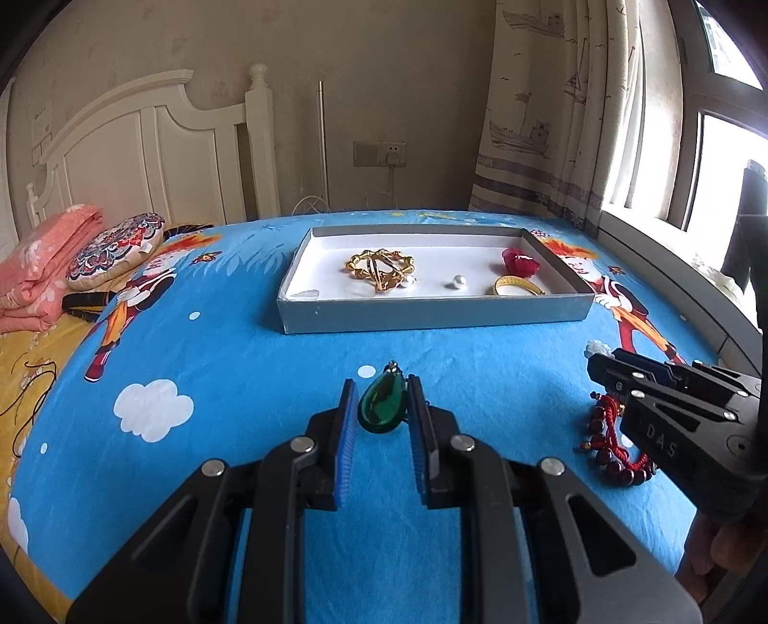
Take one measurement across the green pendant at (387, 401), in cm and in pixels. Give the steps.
True span ≈ 2.9 cm
Edge pixels: (366, 429), (406, 378)
Span in pixels = √((406 − 366)² + (429 − 378)²) = 65 px
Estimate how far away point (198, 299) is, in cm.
28.4
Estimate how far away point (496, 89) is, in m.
0.574
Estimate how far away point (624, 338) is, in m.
0.229
